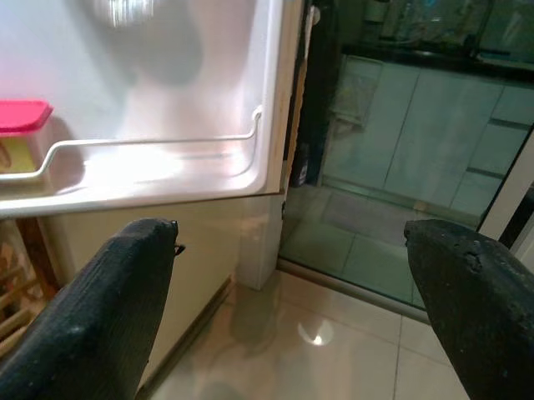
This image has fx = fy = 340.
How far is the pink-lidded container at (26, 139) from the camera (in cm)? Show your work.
True size ~ 6.1 cm
Endpoints: (26, 100), (26, 172)
Size in the image = 172 - 100 = 72 px
Distance from the camera = focal length * true size / size in the image = 340 * 6.1 / 72 = 28.8 cm
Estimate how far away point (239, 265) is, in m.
1.061
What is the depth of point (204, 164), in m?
0.331
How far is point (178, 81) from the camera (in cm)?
30.6
